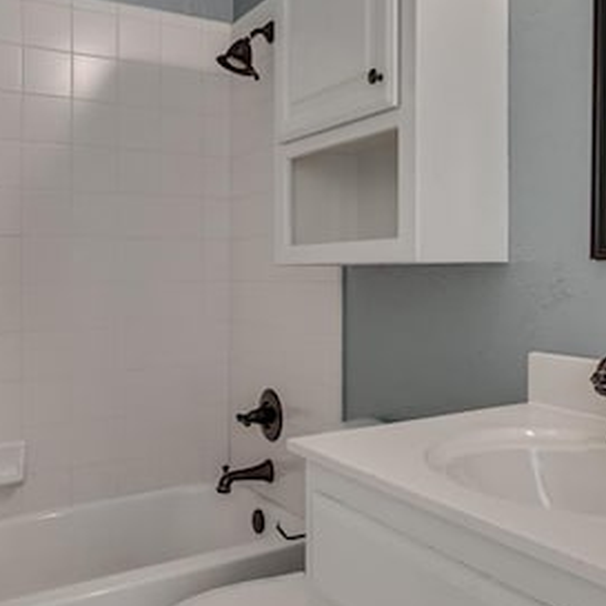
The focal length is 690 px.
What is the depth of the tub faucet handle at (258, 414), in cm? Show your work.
Edges: (240, 424), (277, 392)
Physical span ≈ 16.0 cm
Span in the image = √((277 − 240)² + (424 − 392)²) = 49 px
Distance from the camera = focal length × physical span ÷ span in the image = 690 × 16.0 ÷ 49 = 225.3 cm
